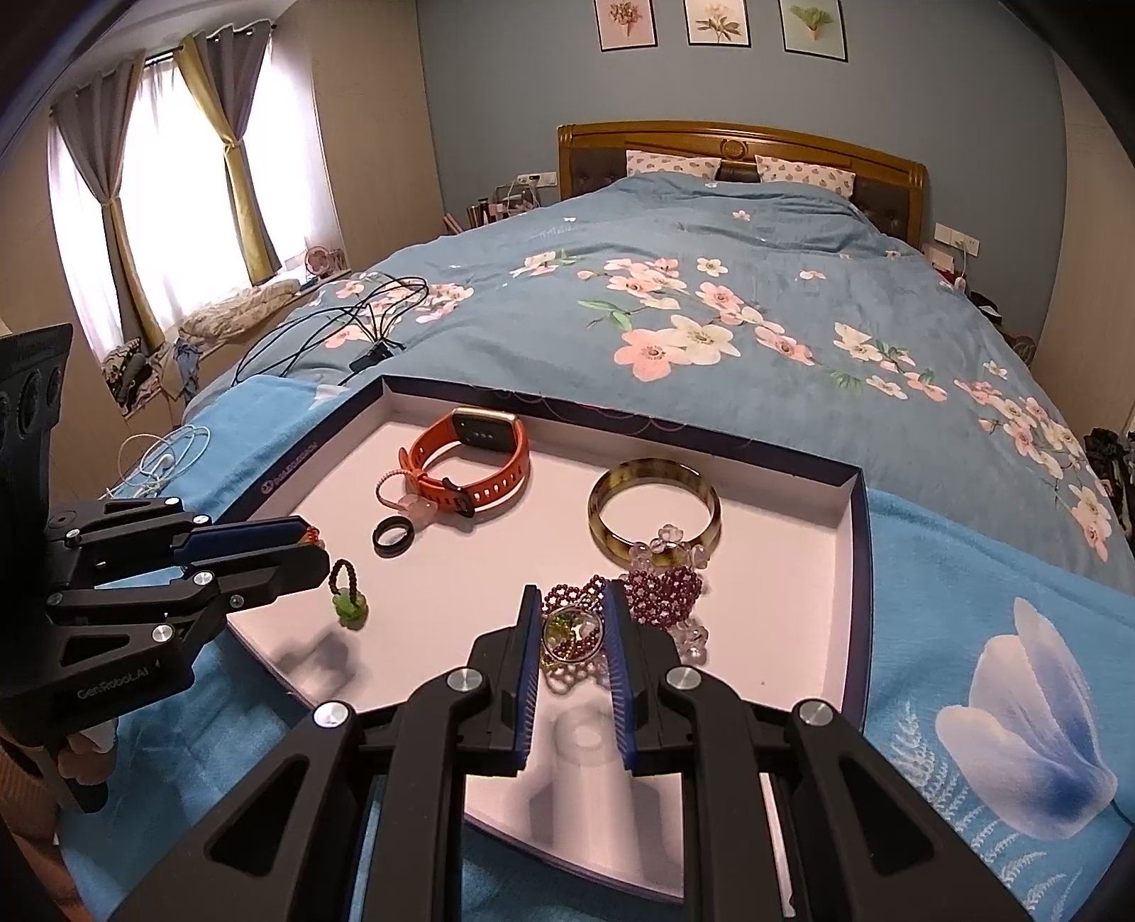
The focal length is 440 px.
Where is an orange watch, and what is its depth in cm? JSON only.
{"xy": [474, 427], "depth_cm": 24.0}
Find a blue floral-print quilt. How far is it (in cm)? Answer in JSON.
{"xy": [754, 312], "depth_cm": 59.3}
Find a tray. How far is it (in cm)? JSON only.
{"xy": [786, 606], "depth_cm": 16.2}
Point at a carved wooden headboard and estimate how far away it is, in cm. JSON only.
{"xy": [593, 152], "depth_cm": 168.8}
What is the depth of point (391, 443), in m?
0.267
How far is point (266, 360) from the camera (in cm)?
70.3
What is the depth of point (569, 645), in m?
0.154
